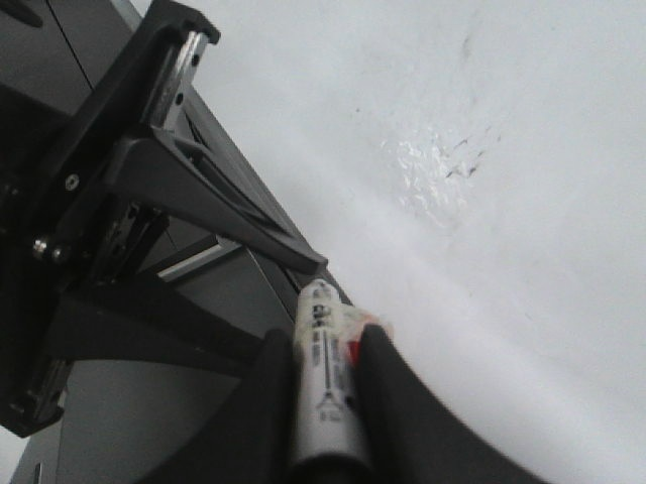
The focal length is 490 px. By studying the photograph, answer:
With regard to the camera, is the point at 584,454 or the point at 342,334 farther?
the point at 584,454

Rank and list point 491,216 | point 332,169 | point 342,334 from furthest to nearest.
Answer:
point 332,169 → point 491,216 → point 342,334

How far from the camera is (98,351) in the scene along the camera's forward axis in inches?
6.22

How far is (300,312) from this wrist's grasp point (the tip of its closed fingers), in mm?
23

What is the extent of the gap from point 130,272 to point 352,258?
12.6cm

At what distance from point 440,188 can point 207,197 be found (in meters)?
0.138

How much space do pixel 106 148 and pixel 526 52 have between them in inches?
7.43

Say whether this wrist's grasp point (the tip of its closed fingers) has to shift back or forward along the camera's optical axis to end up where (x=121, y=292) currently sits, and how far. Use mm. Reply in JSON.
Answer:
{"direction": "forward", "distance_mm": 59}

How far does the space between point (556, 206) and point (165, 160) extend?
0.162 m

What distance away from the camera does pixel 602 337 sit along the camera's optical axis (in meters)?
0.196

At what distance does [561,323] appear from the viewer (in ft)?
0.678

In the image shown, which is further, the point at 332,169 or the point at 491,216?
the point at 332,169

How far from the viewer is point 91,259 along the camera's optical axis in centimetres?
17.3

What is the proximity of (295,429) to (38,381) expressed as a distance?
123 millimetres

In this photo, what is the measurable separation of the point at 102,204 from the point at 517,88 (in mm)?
187

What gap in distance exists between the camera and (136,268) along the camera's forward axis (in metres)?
0.208

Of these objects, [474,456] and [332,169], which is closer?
[474,456]

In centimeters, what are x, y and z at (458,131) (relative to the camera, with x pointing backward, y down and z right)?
(-25.1, -5.1, 6.7)

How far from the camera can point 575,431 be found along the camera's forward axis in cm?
19.8

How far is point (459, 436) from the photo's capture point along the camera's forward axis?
2.78 inches

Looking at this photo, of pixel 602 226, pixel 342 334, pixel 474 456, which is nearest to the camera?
pixel 474 456

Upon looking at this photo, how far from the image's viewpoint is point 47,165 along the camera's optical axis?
15.0cm

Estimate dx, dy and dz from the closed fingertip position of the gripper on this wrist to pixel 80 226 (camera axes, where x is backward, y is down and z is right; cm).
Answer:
(-4.7, -3.4, -8.2)

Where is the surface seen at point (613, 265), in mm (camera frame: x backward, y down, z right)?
(-197, 14, 113)

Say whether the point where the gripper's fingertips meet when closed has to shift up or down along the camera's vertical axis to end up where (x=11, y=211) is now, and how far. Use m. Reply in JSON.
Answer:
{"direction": "up", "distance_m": 0.038}

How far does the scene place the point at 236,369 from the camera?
159 millimetres

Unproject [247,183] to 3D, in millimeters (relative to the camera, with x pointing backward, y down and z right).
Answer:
(-358, -35, -57)
